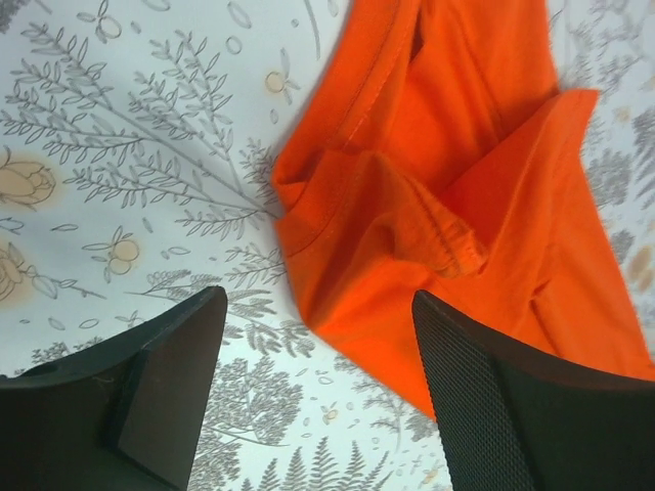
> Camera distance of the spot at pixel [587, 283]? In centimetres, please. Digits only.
35.0
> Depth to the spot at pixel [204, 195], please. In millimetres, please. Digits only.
178
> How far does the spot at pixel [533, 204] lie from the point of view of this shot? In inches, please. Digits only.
10.0
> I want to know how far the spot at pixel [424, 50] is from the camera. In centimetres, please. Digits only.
18.7
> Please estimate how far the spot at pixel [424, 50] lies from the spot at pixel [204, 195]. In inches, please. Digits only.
4.8
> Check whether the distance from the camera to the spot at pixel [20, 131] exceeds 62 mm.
yes
